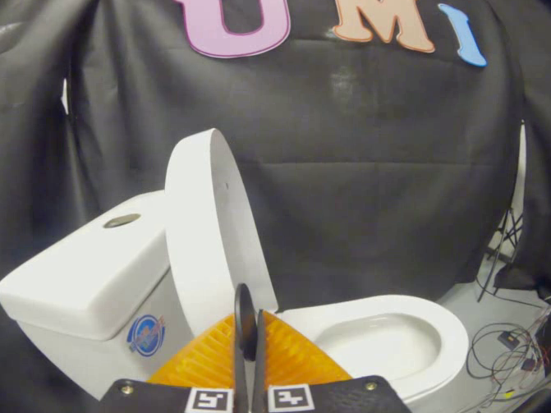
(1) which one is more distant the spot at pixel (x=427, y=168) or the spot at pixel (x=105, y=337)
Solution: The spot at pixel (x=427, y=168)
(2) depth of the spot at pixel (x=448, y=121)
Solution: 67.0 centimeters
(3) Quick one: depth of the spot at pixel (x=170, y=326)?
Solution: 21.0 centimeters
